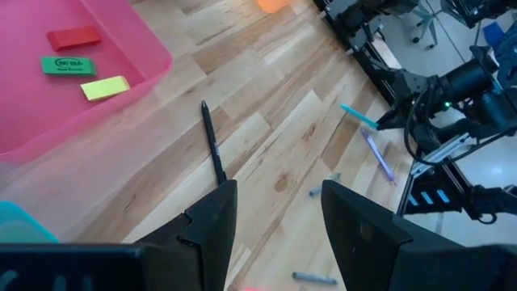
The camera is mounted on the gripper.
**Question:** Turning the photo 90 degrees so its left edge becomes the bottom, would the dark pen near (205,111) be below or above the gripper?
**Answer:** Below

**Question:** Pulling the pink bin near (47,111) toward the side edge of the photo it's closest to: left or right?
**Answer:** Left

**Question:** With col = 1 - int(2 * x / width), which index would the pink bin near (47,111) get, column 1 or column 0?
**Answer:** Column 1

